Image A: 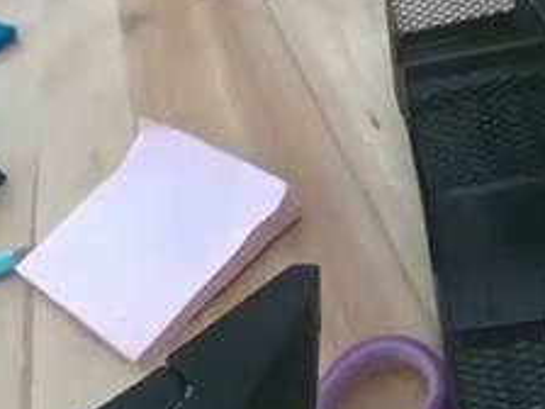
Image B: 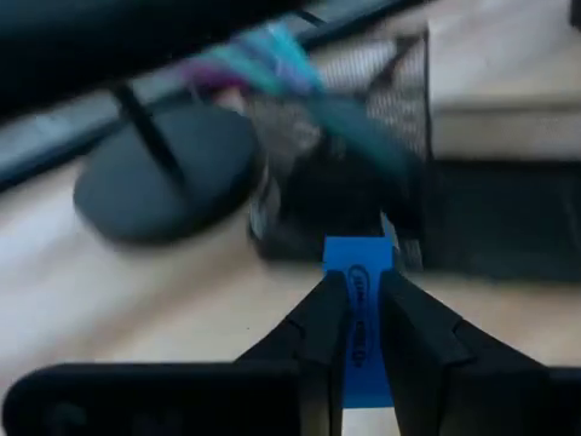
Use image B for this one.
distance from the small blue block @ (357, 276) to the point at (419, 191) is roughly 6 inches
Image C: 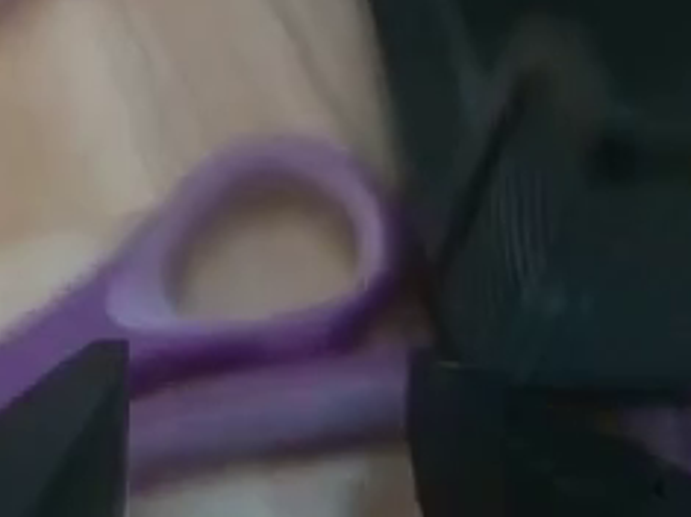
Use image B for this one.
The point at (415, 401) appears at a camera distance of 3 inches.
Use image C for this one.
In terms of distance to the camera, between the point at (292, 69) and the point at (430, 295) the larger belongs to the point at (292, 69).
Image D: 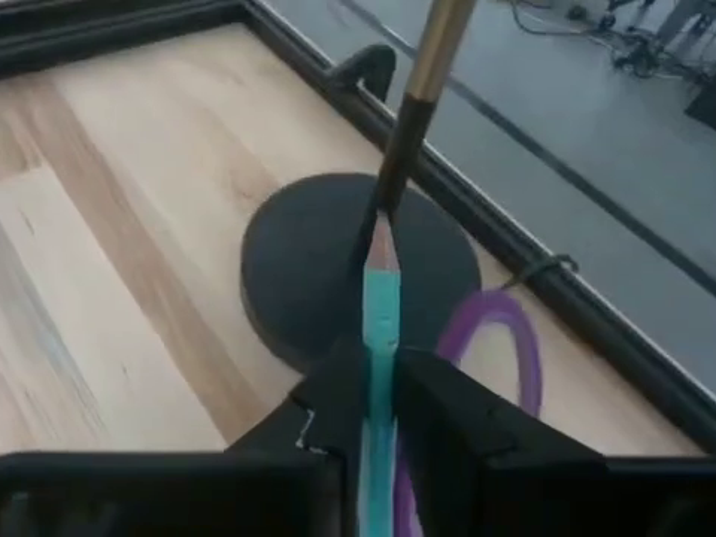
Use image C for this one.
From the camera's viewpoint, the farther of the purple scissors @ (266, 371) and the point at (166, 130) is the point at (166, 130).
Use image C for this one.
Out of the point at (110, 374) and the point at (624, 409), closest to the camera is the point at (110, 374).
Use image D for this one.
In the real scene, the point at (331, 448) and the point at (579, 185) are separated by 75 inches, point to point.
